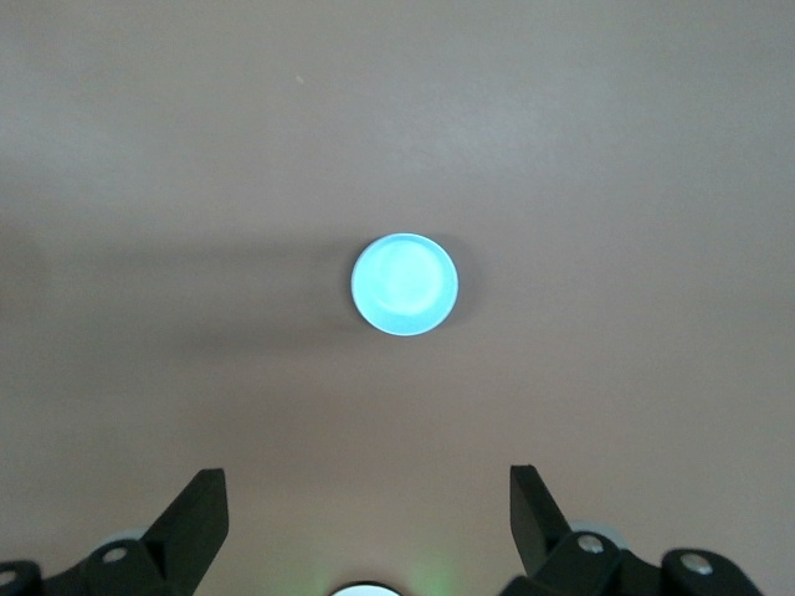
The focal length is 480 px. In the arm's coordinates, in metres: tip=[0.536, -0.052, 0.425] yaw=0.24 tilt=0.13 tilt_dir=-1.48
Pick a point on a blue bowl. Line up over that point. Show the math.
Blue bowl: pixel (404, 282)
Going straight down, the gripper lands at: (394, 264)
Error right in the image: about 0.012 m
Error up in the image: about -0.022 m
Image right, in the arm's axes = (cos(yaw), sin(yaw)) = (cos(0.24), sin(0.24)) = (0.971, 0.238)
Image up, in the arm's axes = (-sin(yaw), cos(yaw)) = (-0.238, 0.971)
Move = error right * image right + error up * image up = 0.012 * (0.971, 0.238) + (-0.022) * (-0.238, 0.971) = (0.017, -0.019) m
Target = tip + move = (0.536, -0.052) + (0.017, -0.019) = (0.553, -0.071) m
Length of the move = sqrt(0.017^2 + (-0.019)^2) = 0.025 m
Lined up before the move (within 0.02 m)? 0.025 >= 0.02, so no
